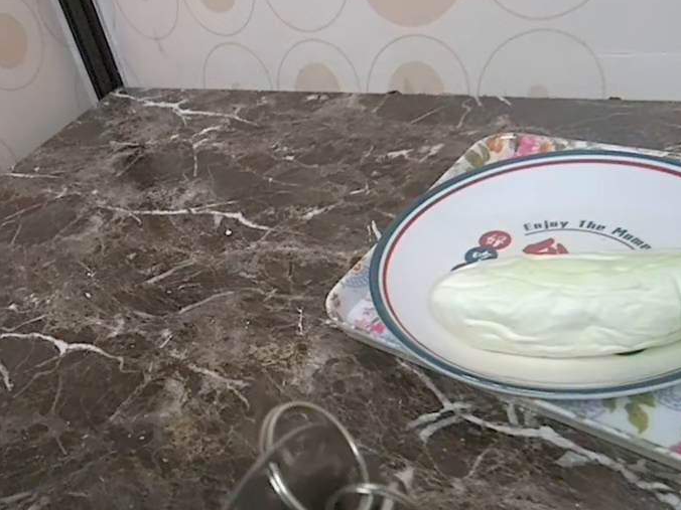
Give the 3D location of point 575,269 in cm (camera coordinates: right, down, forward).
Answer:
(10.5, 0.8, 34.7)

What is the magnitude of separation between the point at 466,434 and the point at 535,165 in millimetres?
195

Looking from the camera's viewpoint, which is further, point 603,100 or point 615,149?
point 603,100

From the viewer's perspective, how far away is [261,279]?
0.479 meters

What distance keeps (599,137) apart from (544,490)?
0.956 feet

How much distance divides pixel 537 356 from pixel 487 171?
16.4cm

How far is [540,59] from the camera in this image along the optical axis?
0.628 metres

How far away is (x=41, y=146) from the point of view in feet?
2.487

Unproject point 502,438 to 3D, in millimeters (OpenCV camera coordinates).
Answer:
(75, 84, 344)

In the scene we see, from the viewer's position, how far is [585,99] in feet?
1.919

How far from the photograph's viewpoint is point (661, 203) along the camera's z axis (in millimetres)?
434

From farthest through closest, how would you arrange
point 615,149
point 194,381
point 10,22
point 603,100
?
point 10,22, point 603,100, point 615,149, point 194,381

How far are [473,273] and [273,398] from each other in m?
0.127

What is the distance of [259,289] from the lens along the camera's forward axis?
471 millimetres

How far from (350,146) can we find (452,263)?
0.199 meters

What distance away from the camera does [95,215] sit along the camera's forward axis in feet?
1.979

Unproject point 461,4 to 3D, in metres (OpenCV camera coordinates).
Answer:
(0.095, -0.197, 0.635)

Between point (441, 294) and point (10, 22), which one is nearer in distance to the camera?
point (441, 294)

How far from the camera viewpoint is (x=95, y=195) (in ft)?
2.073

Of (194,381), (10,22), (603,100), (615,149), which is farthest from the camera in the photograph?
(10,22)

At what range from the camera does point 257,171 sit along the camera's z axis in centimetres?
60.3

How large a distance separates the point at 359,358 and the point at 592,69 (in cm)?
34.1
